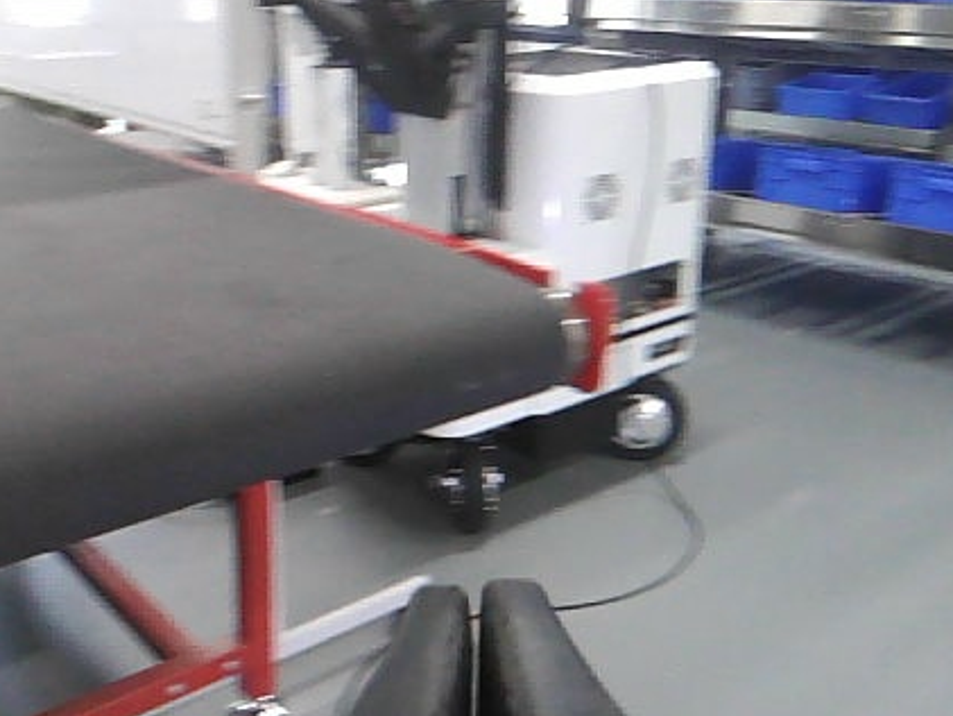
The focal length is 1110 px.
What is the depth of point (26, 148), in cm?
165.4
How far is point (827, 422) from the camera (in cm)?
267.7
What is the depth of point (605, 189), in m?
2.098
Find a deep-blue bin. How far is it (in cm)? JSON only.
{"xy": [820, 177], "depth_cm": 320.3}
